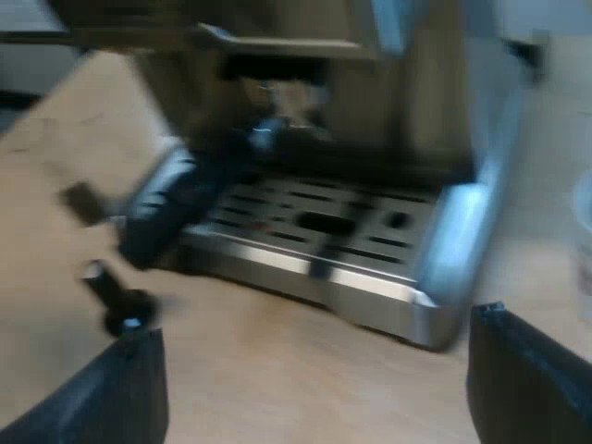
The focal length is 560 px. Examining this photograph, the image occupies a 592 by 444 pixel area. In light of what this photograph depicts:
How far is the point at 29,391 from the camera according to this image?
1.592ft

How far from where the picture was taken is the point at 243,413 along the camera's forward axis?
420 mm

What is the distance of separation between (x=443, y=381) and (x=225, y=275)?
200mm

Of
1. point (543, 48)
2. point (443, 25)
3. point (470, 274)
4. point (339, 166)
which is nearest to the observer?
point (443, 25)

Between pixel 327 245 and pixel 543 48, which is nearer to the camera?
pixel 327 245

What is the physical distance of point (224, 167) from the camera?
36.3cm

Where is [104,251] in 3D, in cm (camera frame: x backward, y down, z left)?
(-58.6, 1.9, 20.6)

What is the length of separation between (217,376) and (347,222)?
0.160 m

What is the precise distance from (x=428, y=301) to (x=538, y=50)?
0.342 meters

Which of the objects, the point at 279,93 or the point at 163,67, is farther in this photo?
the point at 163,67

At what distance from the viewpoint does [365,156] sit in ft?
1.601

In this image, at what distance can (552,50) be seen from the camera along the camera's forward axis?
2.071 ft

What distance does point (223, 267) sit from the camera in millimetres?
482

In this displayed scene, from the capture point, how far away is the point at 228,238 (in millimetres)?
472

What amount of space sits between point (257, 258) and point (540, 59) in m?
0.369

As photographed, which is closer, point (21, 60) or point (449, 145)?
point (449, 145)

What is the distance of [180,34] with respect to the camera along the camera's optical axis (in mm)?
325

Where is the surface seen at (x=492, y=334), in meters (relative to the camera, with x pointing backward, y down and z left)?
(-0.101, 0.018, -0.033)

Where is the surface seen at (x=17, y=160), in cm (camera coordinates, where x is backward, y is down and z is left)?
(-75.3, -9.5, 37.9)

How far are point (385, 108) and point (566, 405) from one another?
0.378 metres

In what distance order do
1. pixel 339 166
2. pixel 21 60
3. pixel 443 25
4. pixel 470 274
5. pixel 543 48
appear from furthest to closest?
pixel 21 60
pixel 543 48
pixel 339 166
pixel 470 274
pixel 443 25

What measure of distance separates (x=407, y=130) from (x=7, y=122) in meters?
2.521

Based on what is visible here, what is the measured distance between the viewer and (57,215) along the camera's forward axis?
647mm
